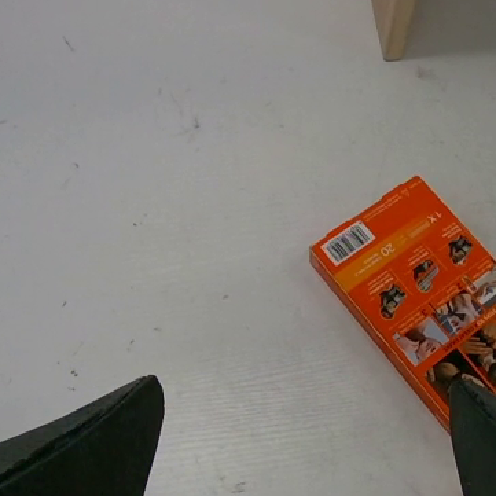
distance from fingertips to the orange pack at column 448, row 316? (Unit: centimetres)
Answer:
23
